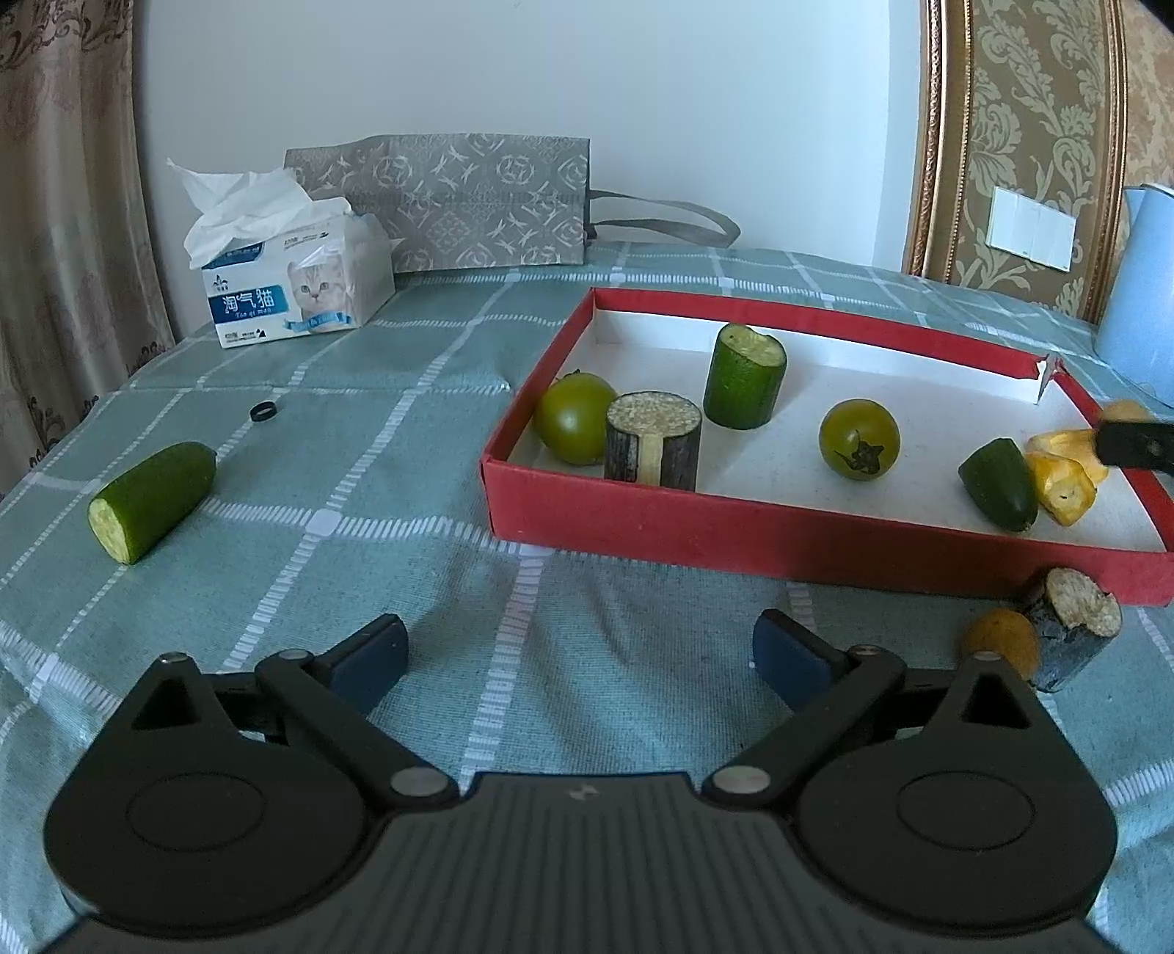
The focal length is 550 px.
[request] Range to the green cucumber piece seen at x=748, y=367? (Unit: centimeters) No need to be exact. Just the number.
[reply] 23
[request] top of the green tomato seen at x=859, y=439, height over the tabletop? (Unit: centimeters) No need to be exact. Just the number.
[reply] 3
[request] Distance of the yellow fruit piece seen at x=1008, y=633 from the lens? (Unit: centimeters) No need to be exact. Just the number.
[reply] 12
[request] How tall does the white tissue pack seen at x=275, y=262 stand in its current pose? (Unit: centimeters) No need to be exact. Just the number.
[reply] 13
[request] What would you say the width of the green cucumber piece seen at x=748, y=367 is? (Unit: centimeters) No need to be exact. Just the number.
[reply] 3
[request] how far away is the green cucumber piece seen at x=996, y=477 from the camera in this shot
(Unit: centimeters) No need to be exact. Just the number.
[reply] 18
